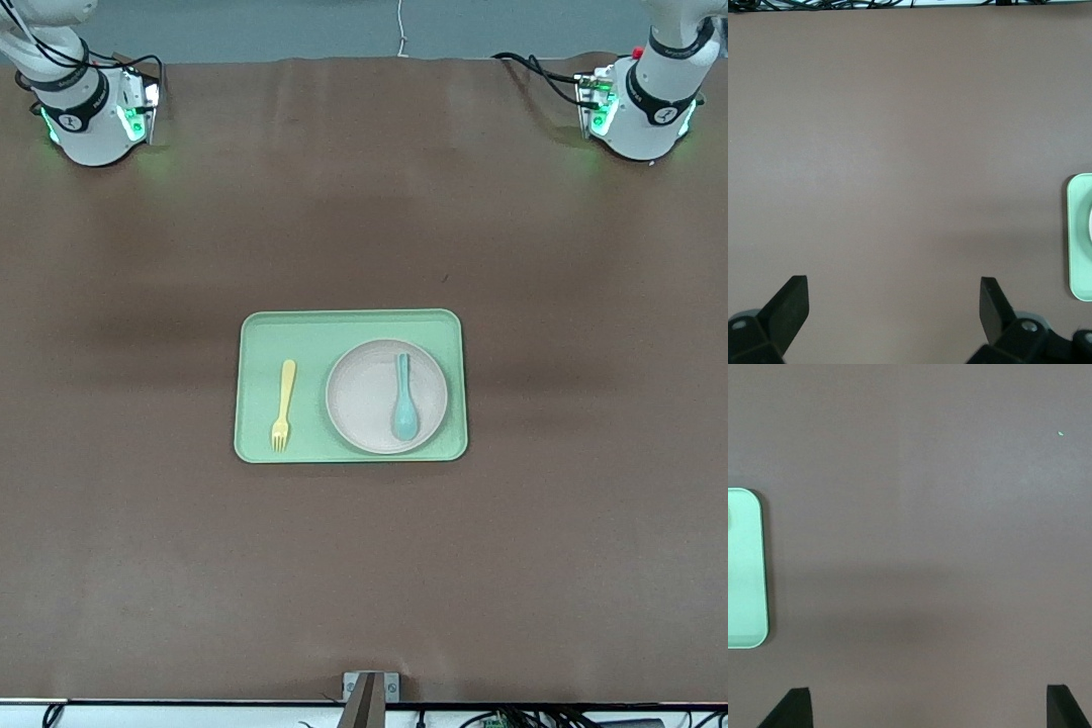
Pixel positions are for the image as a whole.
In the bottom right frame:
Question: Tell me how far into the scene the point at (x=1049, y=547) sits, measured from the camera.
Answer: roughly 61.6 cm

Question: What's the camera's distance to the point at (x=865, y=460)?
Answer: roughly 64.5 cm

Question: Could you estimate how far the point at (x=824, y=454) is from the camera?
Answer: roughly 65.4 cm

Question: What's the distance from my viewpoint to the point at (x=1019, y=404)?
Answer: roughly 60.0 cm

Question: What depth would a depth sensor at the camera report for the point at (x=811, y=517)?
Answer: roughly 66.8 cm

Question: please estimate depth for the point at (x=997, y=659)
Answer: roughly 64.7 cm

